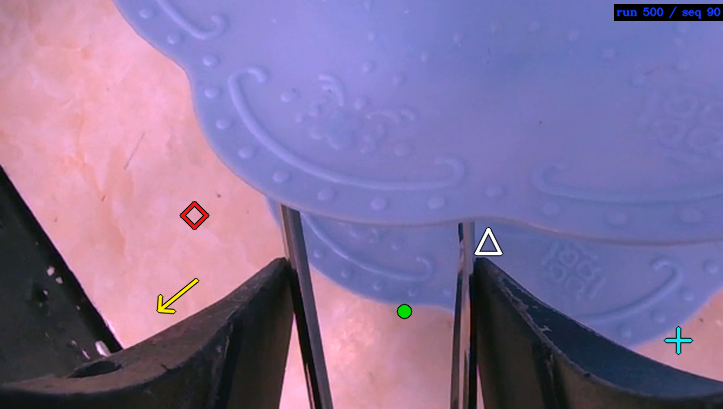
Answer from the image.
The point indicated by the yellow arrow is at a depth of 9.2 inches.
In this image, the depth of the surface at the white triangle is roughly 7.6 inches.
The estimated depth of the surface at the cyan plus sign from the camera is 7.0 inches.
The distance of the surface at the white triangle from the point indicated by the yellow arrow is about 5.8 inches.
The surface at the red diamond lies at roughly 9.2 inches from the camera.
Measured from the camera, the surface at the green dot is 8.1 inches away.
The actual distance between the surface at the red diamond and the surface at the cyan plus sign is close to 7.9 inches.
